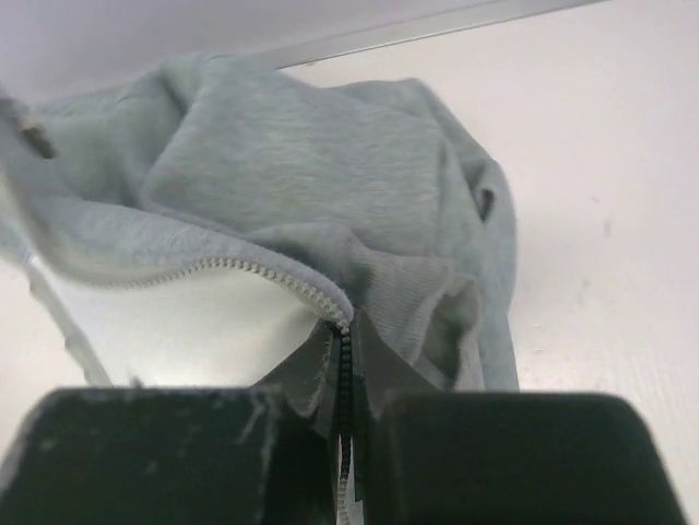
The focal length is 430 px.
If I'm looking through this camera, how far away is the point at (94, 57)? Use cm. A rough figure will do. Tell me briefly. The distance from the camera to the point at (94, 57) is 42 centimeters.
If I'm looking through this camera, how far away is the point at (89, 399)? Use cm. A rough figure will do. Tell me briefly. The distance from the camera to the point at (89, 399) is 3 centimeters.
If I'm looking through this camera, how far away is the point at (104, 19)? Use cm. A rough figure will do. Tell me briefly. The distance from the camera to the point at (104, 19) is 38 centimeters.
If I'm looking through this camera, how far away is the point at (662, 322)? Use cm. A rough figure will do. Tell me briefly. The distance from the camera to the point at (662, 322) is 32 centimeters.
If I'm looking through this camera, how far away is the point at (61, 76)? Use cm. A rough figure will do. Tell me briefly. The distance from the camera to the point at (61, 76) is 44 centimeters.
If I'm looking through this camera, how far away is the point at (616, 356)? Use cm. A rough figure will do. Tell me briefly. The distance from the camera to the point at (616, 356) is 33 centimeters.
